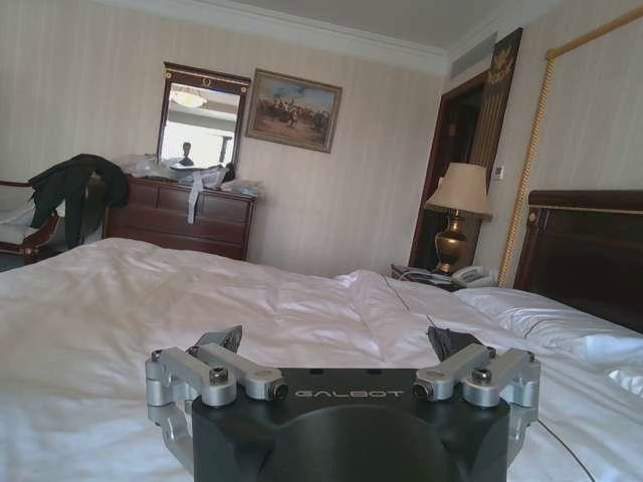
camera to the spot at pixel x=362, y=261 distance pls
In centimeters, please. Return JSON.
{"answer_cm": 392.9}
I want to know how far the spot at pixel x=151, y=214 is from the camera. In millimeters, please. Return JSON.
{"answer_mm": 3171}
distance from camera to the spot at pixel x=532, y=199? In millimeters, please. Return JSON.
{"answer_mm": 2096}
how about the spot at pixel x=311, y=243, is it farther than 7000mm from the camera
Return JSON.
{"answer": false}
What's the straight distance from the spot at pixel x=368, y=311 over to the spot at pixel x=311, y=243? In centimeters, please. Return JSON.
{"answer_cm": 259.3}
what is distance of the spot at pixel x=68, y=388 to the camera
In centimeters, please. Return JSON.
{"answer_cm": 60.7}
